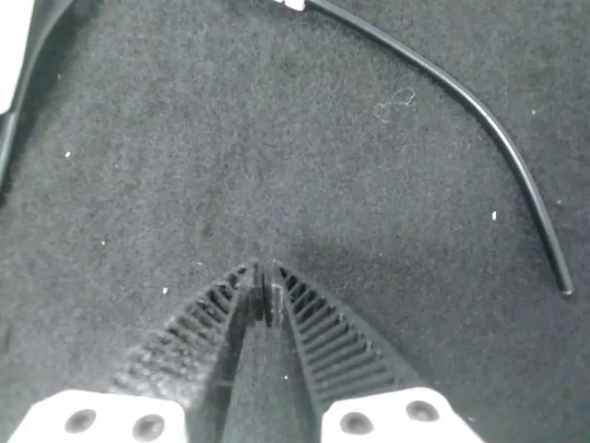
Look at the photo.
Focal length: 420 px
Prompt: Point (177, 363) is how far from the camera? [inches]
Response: About 3.4 in

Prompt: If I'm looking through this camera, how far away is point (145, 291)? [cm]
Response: About 13.8 cm

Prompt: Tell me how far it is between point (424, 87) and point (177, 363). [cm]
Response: About 11.1 cm

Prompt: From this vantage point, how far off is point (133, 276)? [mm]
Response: About 140 mm

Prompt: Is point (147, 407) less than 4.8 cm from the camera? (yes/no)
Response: No

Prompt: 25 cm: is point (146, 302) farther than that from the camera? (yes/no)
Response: No

